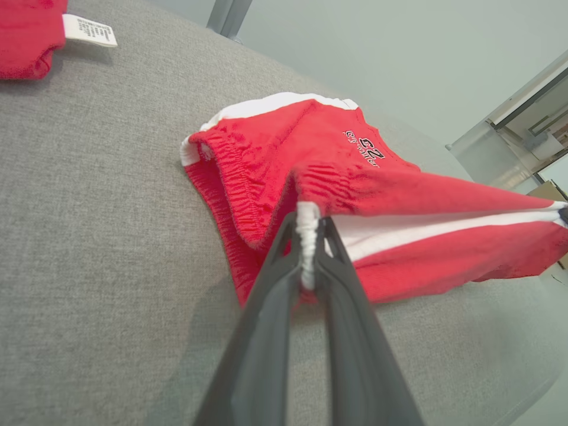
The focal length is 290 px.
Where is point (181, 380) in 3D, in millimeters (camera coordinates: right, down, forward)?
(-49, 80, 140)

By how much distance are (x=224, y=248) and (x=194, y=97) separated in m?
0.139

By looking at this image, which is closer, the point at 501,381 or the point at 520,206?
the point at 520,206

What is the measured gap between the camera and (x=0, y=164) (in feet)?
0.459

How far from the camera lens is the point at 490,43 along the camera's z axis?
0.781 metres

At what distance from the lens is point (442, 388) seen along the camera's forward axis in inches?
9.01

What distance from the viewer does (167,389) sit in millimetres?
135

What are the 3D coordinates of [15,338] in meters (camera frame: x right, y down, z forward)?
(-0.109, 0.051, 0.115)

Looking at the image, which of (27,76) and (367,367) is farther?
(27,76)

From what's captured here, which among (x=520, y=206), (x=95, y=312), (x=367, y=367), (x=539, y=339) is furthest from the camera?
(x=539, y=339)

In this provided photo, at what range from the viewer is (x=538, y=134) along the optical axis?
354.5 centimetres

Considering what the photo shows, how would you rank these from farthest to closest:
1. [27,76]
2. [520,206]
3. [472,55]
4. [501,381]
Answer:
[472,55] → [501,381] → [520,206] → [27,76]

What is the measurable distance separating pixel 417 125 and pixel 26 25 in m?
1.084

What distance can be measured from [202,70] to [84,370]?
0.252 m

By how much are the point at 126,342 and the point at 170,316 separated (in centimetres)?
2.2

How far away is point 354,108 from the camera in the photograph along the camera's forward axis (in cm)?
40.0

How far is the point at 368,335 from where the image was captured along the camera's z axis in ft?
0.207

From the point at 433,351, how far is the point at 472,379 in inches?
2.32

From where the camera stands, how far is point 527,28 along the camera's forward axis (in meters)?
0.755

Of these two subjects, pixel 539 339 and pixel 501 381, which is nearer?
pixel 501 381

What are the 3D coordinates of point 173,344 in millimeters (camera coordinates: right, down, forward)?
(-54, 65, 144)

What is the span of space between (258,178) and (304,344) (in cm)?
11.0

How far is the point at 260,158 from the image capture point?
0.201 metres
